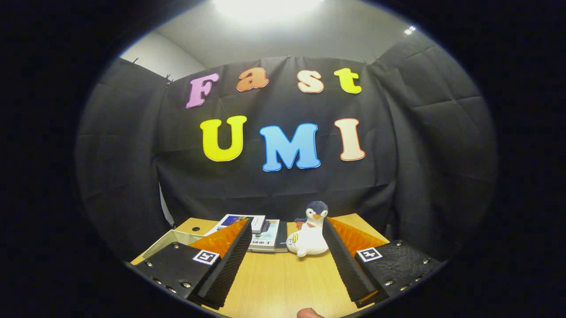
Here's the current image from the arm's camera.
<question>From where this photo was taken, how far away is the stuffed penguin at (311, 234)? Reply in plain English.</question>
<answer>50.0cm or so.</answer>
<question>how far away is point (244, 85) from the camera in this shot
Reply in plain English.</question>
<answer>About 85.5cm from the camera.</answer>
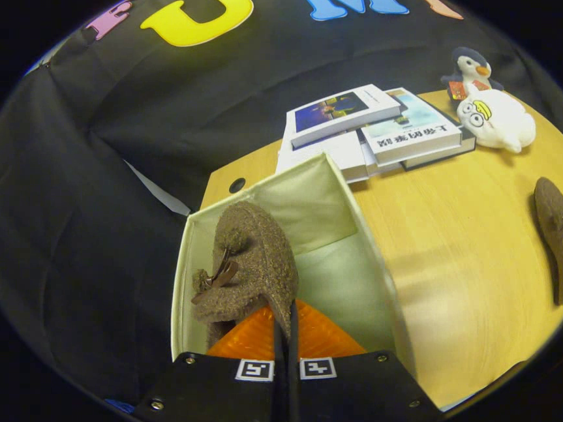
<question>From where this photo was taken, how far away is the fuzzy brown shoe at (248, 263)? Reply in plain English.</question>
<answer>13.9cm or so.</answer>
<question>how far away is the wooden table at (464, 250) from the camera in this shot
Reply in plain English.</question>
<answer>About 20.3cm from the camera.</answer>
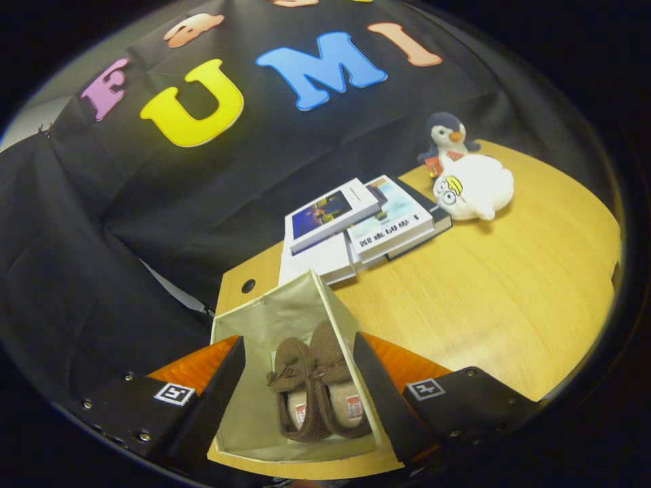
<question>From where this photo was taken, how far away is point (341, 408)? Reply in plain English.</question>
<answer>23.9cm or so.</answer>
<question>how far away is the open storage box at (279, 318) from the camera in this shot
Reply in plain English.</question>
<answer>About 33.4cm from the camera.</answer>
